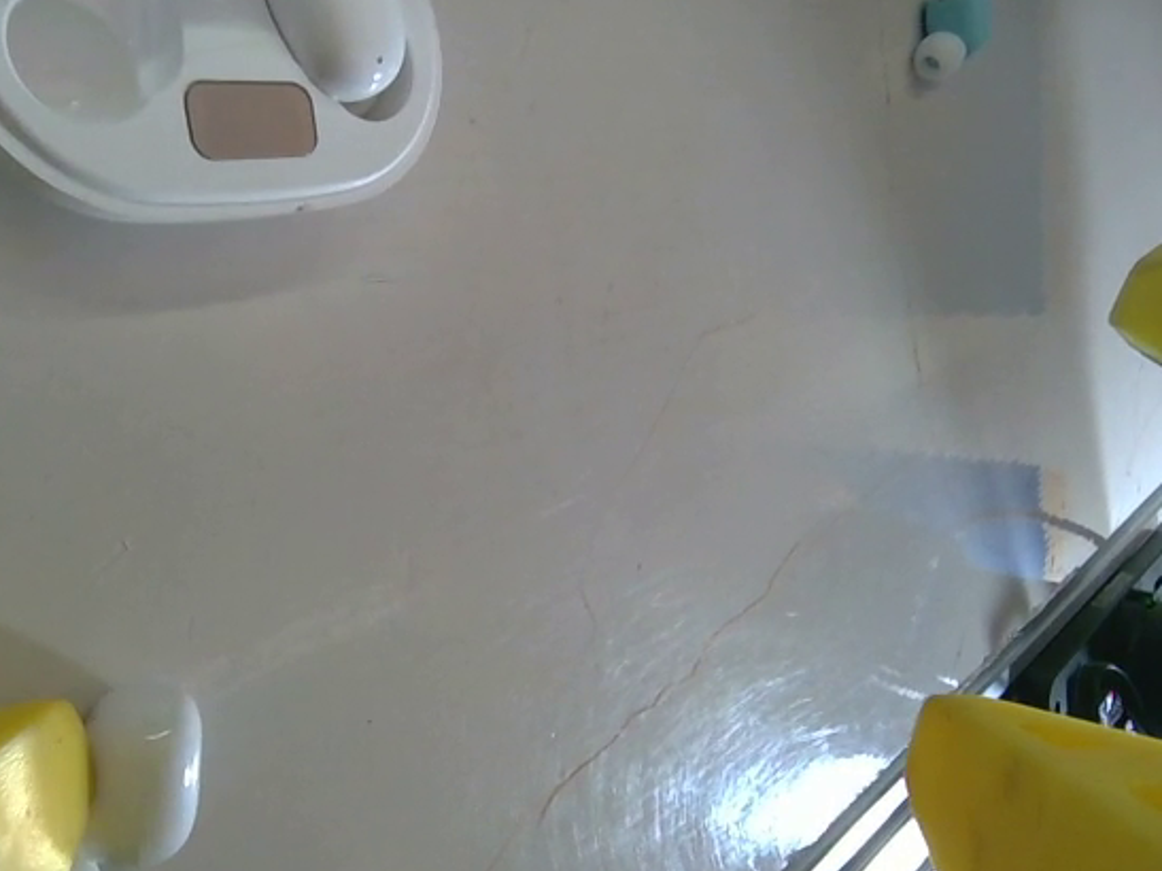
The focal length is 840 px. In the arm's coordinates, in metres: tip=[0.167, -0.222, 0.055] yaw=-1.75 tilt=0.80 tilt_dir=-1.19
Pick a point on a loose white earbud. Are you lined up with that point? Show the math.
Loose white earbud: pixel (145, 774)
Where the gripper would land if lowered vertically: (314, 653)
Error right in the picture ≈ -0.027 m
Error up in the picture ≈ -0.009 m
Picture right, in the arm's axes = (cos(yaw), sin(yaw)) = (cos(-1.75), sin(-1.75)) = (-0.178, -0.984)
Picture up, in the arm's axes = (-sin(yaw), cos(yaw)) = (0.984, -0.178)
Move = error right · picture right + error up · picture up = -0.027 · (-0.178, -0.984) + (-0.009) · (0.984, -0.178) = (-0.004, 0.028) m
New position = tip + move = (0.167, -0.222) + (-0.004, 0.028) = (0.163, -0.194) m
Length of the move = √((-0.004)² + 0.028²) = 0.028 m
Lined up (within 0.02 m)? 0.028 ≥ 0.02, so no
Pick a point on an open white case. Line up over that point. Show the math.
Open white case: pixel (81, 134)
Where the gripper would land if lowered vertically: (314, 653)
Error right in the picture ≈ -0.036 m
Error up in the picture ≈ 0.066 m
Picture right, in the arm's axes = (cos(yaw), sin(yaw)) = (cos(-1.75), sin(-1.75)) = (-0.178, -0.984)
Picture up, in the arm's axes = (-sin(yaw), cos(yaw)) = (0.984, -0.178)
Move = error right · picture right + error up · picture up = -0.036 · (-0.178, -0.984) + 0.066 · (0.984, -0.178) = (0.071, 0.024) m
New position = tip + move = (0.167, -0.222) + (0.071, 0.024) = (0.238, -0.198) m
Length of the move = √(0.071² + 0.024²) = 0.075 m
Lined up before moving (within 0.02 m)? 0.075 ≥ 0.02, so no
